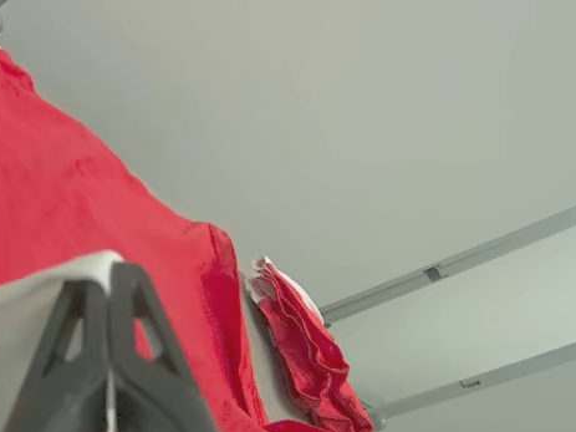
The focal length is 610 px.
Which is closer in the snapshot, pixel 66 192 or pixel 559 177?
pixel 66 192

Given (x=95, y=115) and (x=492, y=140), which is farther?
(x=492, y=140)

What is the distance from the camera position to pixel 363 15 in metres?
0.848

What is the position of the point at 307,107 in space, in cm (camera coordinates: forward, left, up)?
(94.3, -2.7, 16.0)

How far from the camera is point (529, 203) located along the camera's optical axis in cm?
126.2

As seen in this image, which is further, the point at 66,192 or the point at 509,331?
the point at 509,331

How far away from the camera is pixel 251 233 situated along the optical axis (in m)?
1.134

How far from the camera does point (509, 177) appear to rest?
118.4cm

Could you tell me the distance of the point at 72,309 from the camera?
0.092 m

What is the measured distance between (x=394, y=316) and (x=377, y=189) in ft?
1.498

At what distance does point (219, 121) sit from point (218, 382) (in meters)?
0.548

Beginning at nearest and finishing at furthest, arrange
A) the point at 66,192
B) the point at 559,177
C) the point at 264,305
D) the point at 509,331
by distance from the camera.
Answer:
1. the point at 66,192
2. the point at 264,305
3. the point at 559,177
4. the point at 509,331

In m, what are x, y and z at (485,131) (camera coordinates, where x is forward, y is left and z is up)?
(1.085, -0.306, 0.134)

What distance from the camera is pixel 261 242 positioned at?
1.158 metres

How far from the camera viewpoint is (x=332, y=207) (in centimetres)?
113.3

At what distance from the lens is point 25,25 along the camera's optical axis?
0.707 metres

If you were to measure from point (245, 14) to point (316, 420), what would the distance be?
0.496 meters

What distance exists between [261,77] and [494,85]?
1.173ft

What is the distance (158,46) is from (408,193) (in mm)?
554

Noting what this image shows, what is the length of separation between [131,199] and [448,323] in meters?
1.230

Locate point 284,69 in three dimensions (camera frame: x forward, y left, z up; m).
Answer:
(0.876, 0.007, 0.203)

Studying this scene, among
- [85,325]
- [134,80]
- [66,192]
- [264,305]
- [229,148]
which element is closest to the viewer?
[85,325]

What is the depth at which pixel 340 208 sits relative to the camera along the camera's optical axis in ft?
3.754
